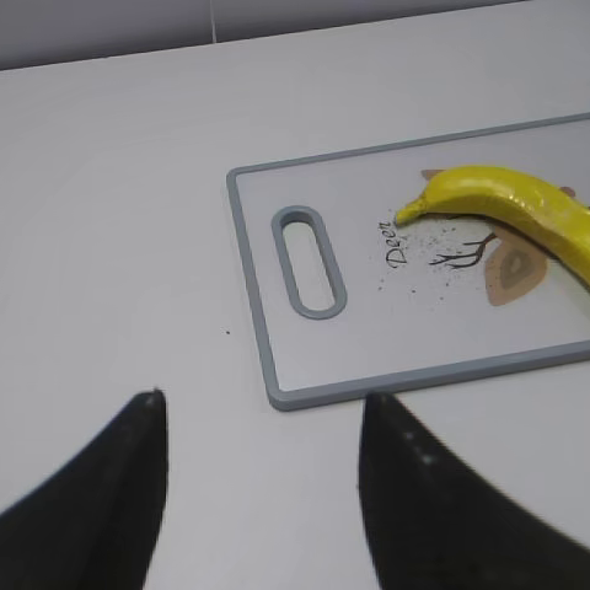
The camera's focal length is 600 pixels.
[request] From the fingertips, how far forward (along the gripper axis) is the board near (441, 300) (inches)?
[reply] Estimated 11.1 in.
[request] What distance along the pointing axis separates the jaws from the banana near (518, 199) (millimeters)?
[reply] 327 mm.
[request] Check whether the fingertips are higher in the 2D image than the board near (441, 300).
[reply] No.
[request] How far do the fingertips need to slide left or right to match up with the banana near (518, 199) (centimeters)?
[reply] 18.6 cm to the right, more or less.
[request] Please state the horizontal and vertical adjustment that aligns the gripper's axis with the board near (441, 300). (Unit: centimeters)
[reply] Move the gripper 12.6 cm to the right and 8.7 cm down.
